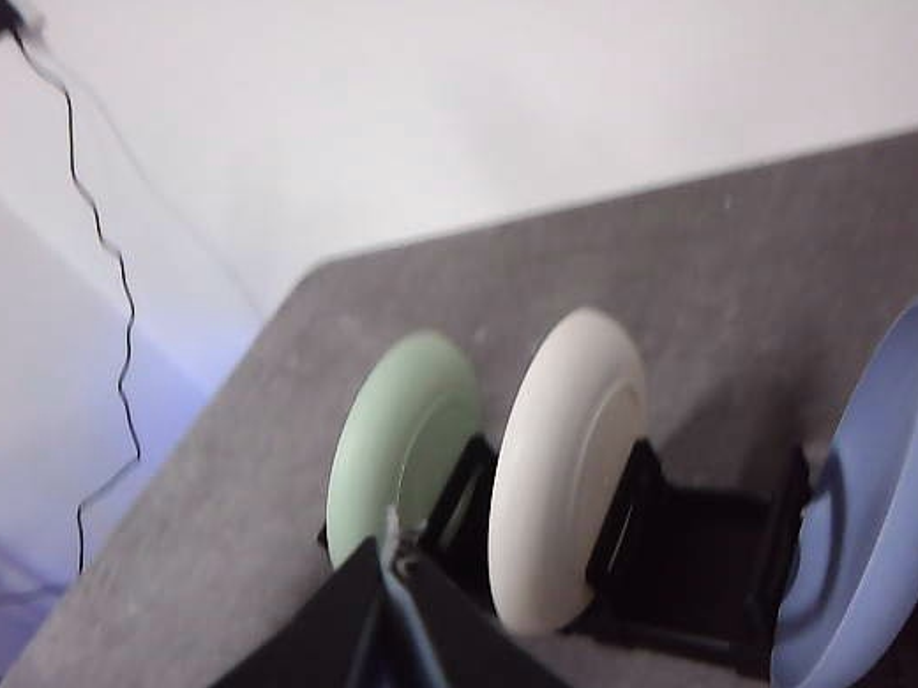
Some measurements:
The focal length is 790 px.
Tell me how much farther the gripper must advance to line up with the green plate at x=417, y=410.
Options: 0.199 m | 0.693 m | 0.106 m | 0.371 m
0.371 m
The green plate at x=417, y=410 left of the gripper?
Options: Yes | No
No
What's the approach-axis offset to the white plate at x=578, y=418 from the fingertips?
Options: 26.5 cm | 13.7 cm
26.5 cm
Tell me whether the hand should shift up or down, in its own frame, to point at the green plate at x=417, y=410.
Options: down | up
down
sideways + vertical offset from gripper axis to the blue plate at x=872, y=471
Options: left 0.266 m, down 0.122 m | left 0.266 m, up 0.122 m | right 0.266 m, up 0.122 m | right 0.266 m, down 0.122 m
right 0.266 m, down 0.122 m
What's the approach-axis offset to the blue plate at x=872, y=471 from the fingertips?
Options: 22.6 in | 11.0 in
11.0 in
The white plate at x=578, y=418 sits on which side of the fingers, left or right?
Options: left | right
right
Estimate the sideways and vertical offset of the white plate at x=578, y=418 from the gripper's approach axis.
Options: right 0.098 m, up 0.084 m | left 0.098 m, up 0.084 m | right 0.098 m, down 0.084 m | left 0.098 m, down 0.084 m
right 0.098 m, down 0.084 m
